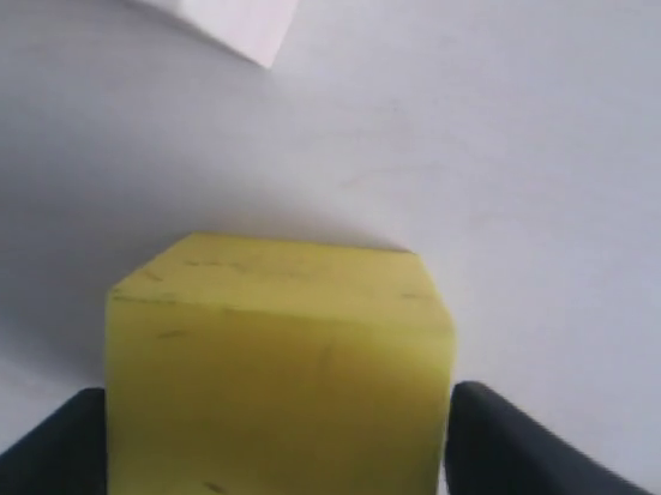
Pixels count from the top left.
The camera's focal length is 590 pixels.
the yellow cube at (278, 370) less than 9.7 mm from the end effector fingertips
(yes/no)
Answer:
no
